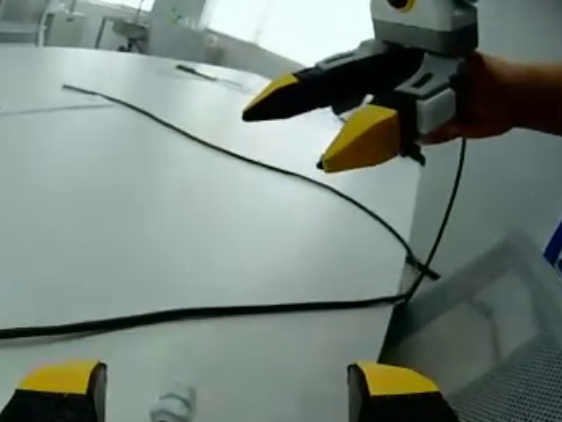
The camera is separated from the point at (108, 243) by 27.3cm.
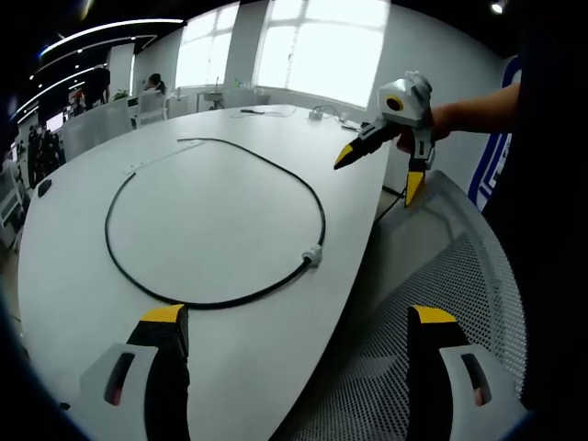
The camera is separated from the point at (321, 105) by 219.9cm.
